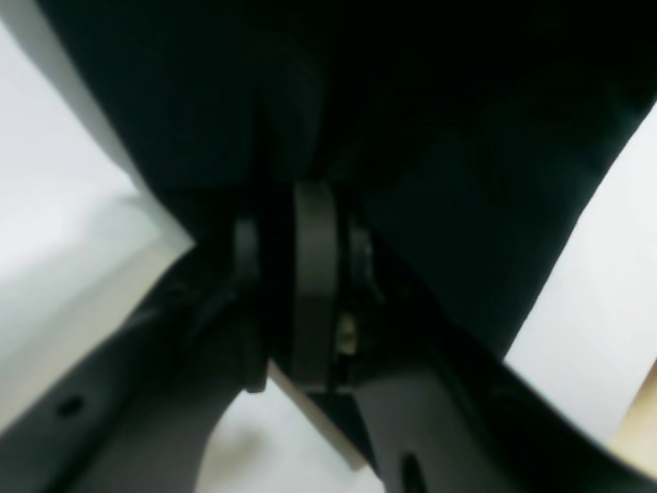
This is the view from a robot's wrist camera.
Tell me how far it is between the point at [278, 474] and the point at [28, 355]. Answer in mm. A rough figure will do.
Just about 73 mm.

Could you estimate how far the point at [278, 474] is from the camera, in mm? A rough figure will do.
135 mm or so.

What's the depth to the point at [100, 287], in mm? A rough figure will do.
It's about 111 mm away.

